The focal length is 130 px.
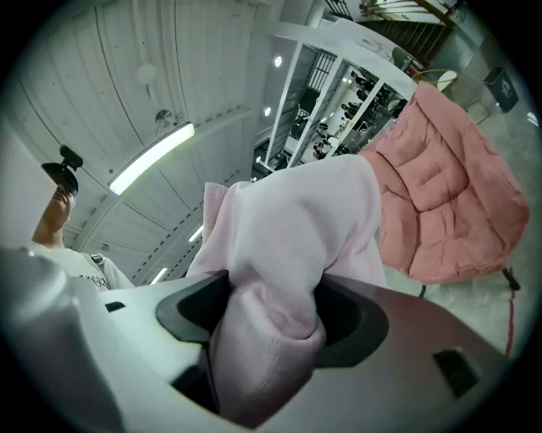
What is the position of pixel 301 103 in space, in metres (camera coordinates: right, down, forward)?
(0.366, -1.286, 1.181)

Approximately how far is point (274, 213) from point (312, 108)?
1.673 metres

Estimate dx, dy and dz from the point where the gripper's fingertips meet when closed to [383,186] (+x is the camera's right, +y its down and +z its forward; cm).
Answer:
(65.7, -21.4, 47.3)

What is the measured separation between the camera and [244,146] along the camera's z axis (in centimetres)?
298.0

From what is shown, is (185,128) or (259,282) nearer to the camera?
(259,282)

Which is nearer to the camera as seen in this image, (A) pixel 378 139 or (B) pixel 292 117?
(A) pixel 378 139

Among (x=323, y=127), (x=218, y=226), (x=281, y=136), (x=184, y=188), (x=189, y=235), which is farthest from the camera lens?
(x=189, y=235)

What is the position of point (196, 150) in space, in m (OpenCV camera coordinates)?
(-1.276, -1.125, 1.910)

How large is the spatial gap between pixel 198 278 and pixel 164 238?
3.587 m

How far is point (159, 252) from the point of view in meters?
2.651

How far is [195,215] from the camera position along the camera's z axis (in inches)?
126.70

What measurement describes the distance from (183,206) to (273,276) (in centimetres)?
318.3

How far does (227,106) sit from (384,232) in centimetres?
264.1

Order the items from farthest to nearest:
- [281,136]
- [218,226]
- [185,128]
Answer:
1. [281,136]
2. [185,128]
3. [218,226]

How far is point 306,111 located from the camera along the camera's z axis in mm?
1218

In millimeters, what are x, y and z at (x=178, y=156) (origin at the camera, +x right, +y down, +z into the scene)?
(-1452, -923, 1684)

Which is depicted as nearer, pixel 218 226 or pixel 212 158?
pixel 218 226

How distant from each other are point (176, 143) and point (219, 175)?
75.09 inches

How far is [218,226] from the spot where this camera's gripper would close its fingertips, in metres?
0.057

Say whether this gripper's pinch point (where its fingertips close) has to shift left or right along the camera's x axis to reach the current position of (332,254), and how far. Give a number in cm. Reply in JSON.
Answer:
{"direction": "right", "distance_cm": 5.8}

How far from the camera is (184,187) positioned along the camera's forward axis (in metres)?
2.255

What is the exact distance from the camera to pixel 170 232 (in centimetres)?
267.1

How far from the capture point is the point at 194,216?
319.5cm

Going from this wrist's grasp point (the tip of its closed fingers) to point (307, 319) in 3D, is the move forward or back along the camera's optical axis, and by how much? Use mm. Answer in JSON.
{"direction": "back", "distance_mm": 25}

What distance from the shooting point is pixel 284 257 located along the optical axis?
89mm

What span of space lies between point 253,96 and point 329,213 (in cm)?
283.5

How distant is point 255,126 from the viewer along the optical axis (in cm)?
243.5
